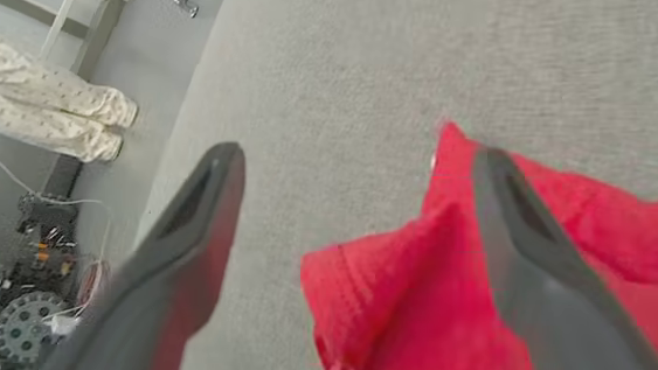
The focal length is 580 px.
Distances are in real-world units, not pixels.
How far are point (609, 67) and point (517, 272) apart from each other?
155mm

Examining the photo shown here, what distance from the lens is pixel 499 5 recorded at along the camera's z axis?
25.8 centimetres

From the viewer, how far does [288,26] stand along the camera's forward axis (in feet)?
1.435

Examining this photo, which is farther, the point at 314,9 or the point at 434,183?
the point at 314,9

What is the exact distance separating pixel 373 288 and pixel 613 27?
13.3 centimetres

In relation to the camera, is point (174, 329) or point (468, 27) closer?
point (174, 329)

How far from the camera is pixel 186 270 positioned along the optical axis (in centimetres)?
8.5

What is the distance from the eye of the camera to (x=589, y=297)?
7.4 centimetres

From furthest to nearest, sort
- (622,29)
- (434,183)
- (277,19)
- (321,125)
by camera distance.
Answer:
(277,19) > (321,125) > (434,183) > (622,29)

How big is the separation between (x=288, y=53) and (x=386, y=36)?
4.60 inches

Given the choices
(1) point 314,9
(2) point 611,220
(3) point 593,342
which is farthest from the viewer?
(1) point 314,9

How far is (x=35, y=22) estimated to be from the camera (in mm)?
3629

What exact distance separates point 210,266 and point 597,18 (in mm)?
191

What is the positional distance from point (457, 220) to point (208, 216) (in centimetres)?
13.6

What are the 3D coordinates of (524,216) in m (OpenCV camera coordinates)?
(0.030, 0.005, 0.088)

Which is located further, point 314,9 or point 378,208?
point 314,9

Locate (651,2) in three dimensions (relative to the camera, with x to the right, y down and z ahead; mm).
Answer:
(117, -65, 198)

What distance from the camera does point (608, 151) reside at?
0.651ft

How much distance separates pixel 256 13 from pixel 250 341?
0.953ft

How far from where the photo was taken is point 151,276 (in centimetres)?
8.2

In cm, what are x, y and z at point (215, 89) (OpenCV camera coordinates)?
(-10.6, -9.0, 52.9)

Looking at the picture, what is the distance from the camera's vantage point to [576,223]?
0.192 meters

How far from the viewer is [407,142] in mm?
284
